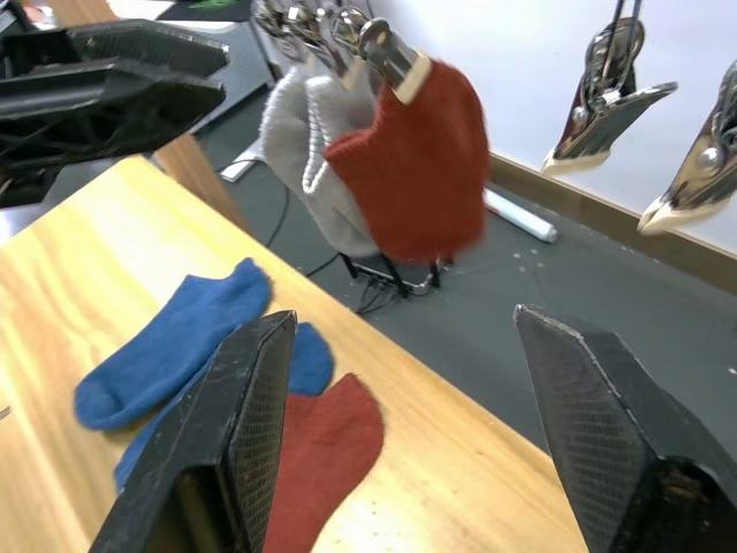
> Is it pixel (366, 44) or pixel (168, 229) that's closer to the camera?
Pixel (366, 44)
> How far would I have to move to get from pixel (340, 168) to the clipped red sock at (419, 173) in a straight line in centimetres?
Approximately 4.4 cm
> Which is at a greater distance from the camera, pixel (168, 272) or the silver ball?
Not visible
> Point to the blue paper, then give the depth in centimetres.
Not in view
